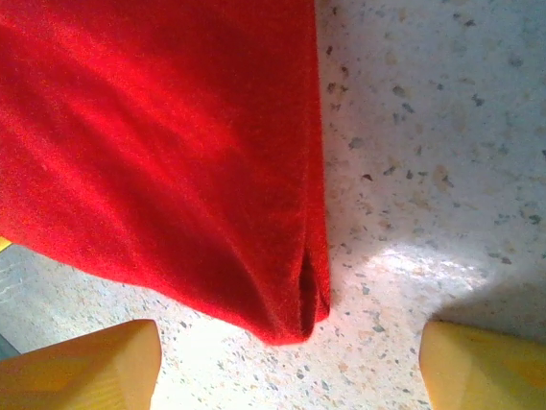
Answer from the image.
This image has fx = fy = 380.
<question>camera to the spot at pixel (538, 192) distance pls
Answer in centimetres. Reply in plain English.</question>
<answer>The camera is separated from the spot at pixel (538, 192) by 6.5 centimetres.</answer>
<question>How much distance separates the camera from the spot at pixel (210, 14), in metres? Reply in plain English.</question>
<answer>The distance between the lens and the spot at pixel (210, 14) is 0.066 metres.</answer>
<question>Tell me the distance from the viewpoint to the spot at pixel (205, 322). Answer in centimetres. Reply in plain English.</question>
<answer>The z-distance from the camera to the spot at pixel (205, 322) is 15.4 centimetres.</answer>
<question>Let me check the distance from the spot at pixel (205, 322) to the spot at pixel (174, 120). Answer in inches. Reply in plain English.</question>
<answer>distance from the spot at pixel (205, 322) to the spot at pixel (174, 120) is roughly 3.9 inches</answer>
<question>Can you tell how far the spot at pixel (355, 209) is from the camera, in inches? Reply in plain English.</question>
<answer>The distance from the camera to the spot at pixel (355, 209) is 3.6 inches.</answer>
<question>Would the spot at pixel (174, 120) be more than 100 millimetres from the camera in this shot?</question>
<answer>no</answer>
